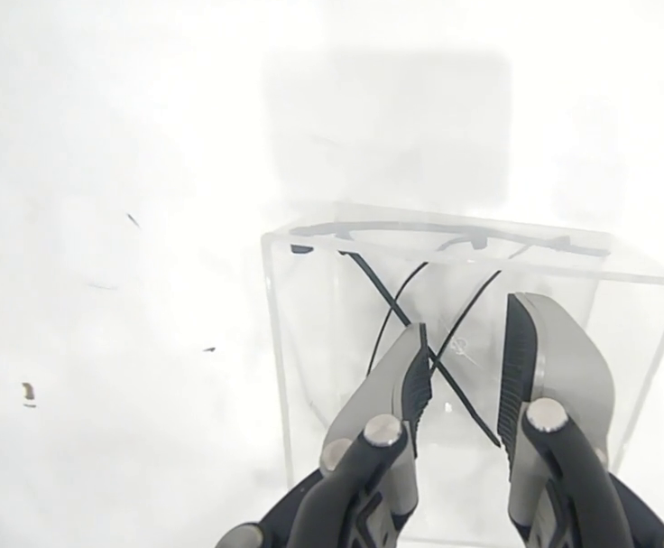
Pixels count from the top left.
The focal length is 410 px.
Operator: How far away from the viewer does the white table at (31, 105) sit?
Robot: 14.9 cm
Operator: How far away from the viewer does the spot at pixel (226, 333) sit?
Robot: 15.9 cm
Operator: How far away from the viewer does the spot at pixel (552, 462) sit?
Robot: 6.5 cm
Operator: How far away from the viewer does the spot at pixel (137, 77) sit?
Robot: 13.7 cm
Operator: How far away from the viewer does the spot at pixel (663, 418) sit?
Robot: 11.8 cm
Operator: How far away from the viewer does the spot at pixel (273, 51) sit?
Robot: 12.3 cm
